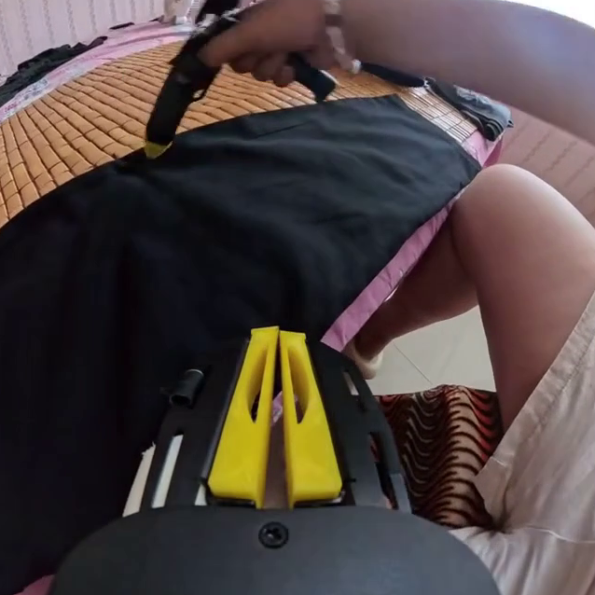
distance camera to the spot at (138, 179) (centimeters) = 23.7
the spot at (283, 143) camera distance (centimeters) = 30.8
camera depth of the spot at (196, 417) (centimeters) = 7.2
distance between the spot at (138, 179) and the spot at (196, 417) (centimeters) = 27.3
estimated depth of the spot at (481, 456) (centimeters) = 19.1
